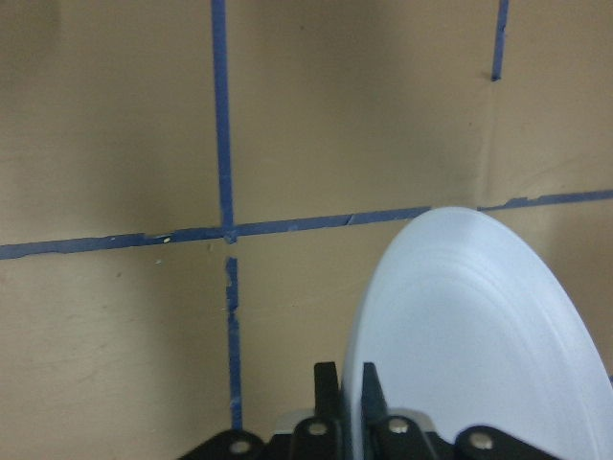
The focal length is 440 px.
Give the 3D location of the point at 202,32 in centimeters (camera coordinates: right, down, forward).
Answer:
(-7.5, -14.1, 31.3)

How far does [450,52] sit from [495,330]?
0.255m

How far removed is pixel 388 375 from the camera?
0.652 ft

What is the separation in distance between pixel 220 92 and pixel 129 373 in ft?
0.766

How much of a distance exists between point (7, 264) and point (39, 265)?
20mm

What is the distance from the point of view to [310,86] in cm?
34.7

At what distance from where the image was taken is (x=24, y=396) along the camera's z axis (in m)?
0.337

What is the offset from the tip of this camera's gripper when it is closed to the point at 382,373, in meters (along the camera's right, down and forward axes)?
(0.020, 0.005, 0.037)

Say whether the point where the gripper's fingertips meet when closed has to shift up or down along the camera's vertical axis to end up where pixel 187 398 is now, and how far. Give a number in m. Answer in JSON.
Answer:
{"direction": "down", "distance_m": 0.085}

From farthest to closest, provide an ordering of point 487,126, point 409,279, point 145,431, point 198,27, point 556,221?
point 556,221, point 487,126, point 145,431, point 198,27, point 409,279

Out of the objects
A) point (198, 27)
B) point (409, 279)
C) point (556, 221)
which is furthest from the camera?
point (556, 221)

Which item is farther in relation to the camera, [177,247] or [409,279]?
[177,247]

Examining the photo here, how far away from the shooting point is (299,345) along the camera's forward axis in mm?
402

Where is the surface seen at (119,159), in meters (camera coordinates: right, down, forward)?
(-0.135, -0.052, 0.317)

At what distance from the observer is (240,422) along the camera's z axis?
0.403 meters

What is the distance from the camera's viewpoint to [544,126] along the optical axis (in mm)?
427

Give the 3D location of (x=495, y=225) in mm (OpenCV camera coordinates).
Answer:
(91, -3, 217)

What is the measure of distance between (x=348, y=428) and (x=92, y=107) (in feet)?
0.909

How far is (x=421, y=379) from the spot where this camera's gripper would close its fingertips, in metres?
0.064

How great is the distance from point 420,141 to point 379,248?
101 mm

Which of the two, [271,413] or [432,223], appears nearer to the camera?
[432,223]

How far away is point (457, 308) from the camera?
215 mm

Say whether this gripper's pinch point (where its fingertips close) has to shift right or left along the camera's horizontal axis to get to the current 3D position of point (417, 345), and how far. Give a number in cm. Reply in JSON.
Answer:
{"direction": "right", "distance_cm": 3.8}

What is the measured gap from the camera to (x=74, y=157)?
307 millimetres

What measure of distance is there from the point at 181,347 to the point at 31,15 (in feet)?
0.847

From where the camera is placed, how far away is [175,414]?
0.381 meters

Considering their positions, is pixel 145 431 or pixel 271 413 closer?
pixel 145 431
